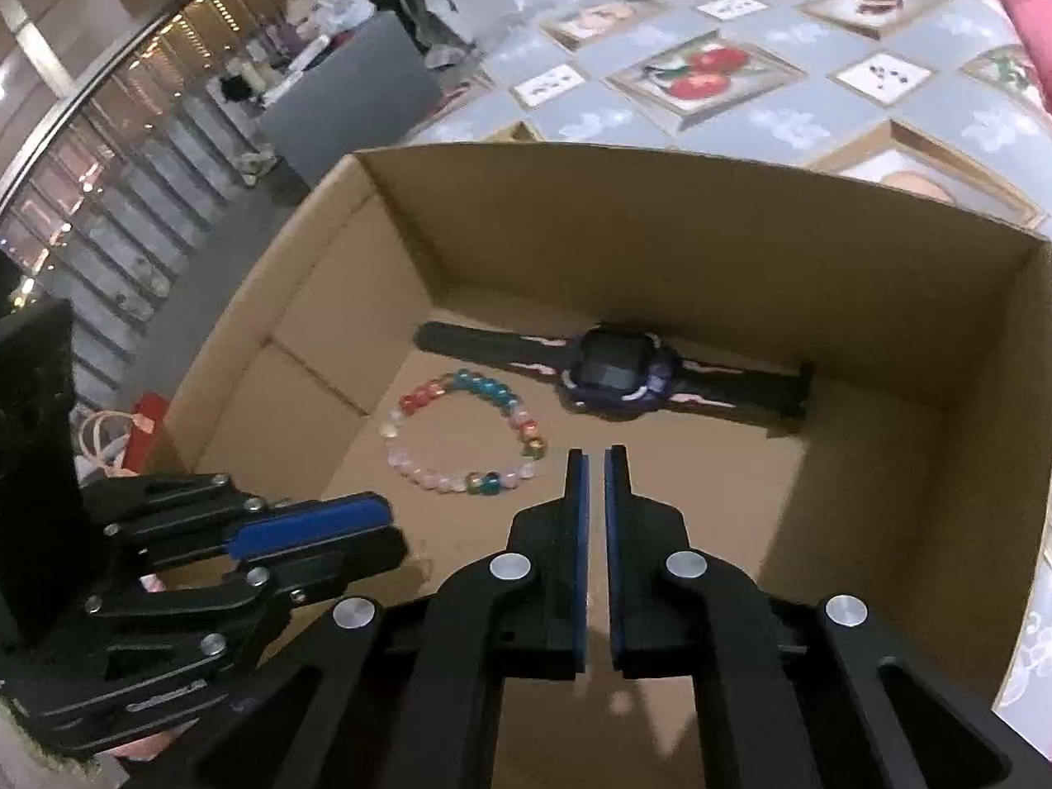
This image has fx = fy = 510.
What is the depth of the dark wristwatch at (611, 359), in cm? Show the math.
Actual size ≈ 4.0 cm
Endpoints: (602, 412), (618, 326)
Apparent size = √((618 - 602)² + (412 - 326)²) = 87 px
Distance from the camera = focal length × actual size / apparent size = 510 × 4.0 / 87 = 23.4 cm
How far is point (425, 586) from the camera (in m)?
0.213
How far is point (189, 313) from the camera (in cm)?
151.5
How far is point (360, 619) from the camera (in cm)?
6.2
